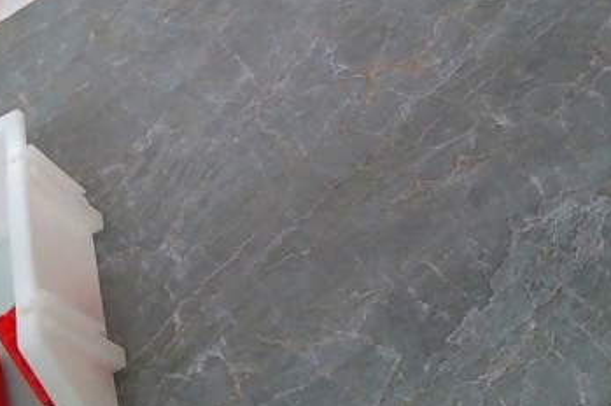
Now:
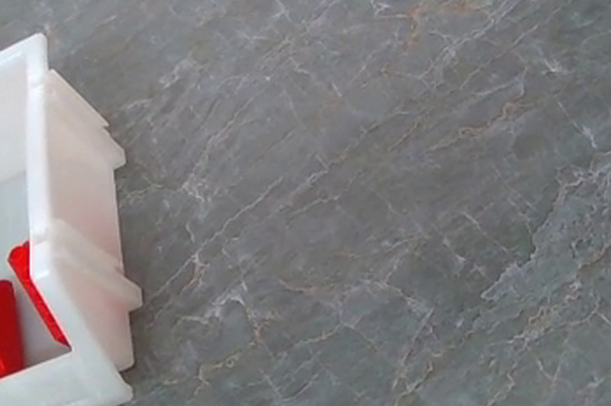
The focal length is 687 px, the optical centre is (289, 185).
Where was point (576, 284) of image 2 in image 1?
[532, 324]
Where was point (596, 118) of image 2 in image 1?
[542, 166]
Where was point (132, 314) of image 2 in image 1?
[116, 375]
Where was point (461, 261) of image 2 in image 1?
[425, 308]
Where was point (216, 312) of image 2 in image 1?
[197, 368]
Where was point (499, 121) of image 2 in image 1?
[454, 173]
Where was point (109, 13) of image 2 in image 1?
[82, 81]
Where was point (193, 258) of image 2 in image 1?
[173, 317]
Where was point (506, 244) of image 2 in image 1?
[466, 289]
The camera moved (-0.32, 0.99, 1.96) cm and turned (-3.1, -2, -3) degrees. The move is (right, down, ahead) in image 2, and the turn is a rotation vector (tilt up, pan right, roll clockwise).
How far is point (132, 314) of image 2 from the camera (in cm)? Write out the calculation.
Same point in image 1: (116, 375)
Lens distortion: small
Without the rotation = (116, 375) rotated by (3.1, 2, 3) degrees = (135, 326)
Parallax in y = 326 − 314 = 12 px
Pixels from centre = 326 − 185 = 141 px
Depth = (focal length × move down − pixels from centre × move ahead) / parallax = (687 × 0.99 − 141 × 1.96) / 12 = (680.13 − 276.36) / 12 = 403.77 / 12 = 33.6 cm
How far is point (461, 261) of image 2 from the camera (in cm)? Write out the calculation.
Same point in image 1: (425, 308)
Lens distortion: small
Without the rotation = (425, 308) rotated by (3.1, 2, 3) degrees = (443, 278)
Parallax in x = 443 − 461 = -18 px
Pixels from centre = 443 − 289 = 154 px
Depth = (focal length × move right − pixels from centre × move ahead) / parallax = (687 × (-0.32) − 154 × 1.96) / (-18) = (-219.84 − 301.84) / (-18) = -521.68 / (-18) = 29.0 cm
